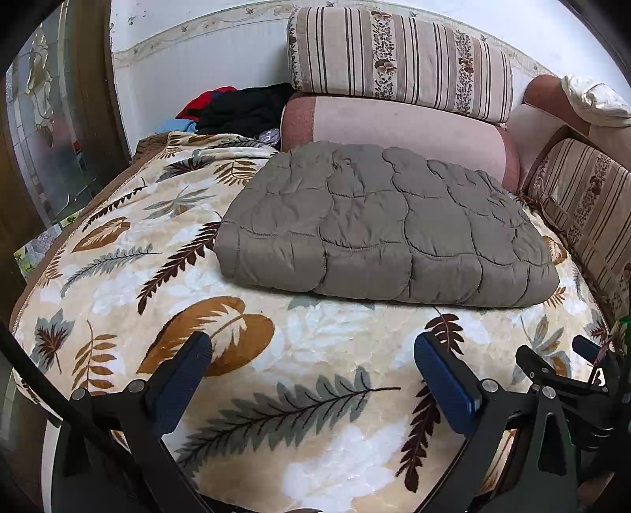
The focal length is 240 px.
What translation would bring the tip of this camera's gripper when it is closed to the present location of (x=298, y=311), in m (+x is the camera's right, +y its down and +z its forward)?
(-0.019, 0.025, 0.166)

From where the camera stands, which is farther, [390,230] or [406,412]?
[390,230]

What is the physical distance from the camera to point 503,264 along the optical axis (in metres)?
0.25

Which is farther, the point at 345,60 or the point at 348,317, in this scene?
the point at 345,60

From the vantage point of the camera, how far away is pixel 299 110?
0.60 metres

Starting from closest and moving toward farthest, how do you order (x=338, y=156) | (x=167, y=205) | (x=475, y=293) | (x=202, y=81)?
(x=475, y=293) < (x=338, y=156) < (x=167, y=205) < (x=202, y=81)

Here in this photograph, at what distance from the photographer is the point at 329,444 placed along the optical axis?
183mm

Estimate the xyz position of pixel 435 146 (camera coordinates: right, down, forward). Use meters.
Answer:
(0.350, -0.337, 0.576)

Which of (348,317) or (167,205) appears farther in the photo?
(167,205)

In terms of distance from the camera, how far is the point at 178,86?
0.72 meters

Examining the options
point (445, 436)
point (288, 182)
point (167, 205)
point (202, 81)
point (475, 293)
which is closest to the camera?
point (445, 436)

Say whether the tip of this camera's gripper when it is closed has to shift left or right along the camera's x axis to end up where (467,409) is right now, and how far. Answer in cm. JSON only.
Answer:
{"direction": "right", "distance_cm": 5.1}

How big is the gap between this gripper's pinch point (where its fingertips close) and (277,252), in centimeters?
14.1

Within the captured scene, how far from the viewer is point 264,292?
12.47 inches

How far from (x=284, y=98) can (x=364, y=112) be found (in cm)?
27.4

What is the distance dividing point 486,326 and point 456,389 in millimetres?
293

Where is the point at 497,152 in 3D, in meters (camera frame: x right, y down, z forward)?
(0.585, -0.354, 0.551)

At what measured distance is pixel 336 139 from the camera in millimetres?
608

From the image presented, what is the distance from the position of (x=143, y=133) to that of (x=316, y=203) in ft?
3.92

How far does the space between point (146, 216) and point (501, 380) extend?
0.69m

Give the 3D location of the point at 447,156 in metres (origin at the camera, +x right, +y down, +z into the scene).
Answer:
(0.394, -0.314, 0.586)

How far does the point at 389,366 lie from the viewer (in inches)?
9.52

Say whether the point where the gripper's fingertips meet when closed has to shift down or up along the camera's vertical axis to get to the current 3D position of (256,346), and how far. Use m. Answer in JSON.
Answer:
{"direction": "down", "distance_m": 0.059}

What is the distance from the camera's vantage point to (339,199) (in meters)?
0.31

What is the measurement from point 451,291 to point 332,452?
0.22m

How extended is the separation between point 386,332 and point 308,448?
162 millimetres

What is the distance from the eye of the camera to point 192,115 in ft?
2.40
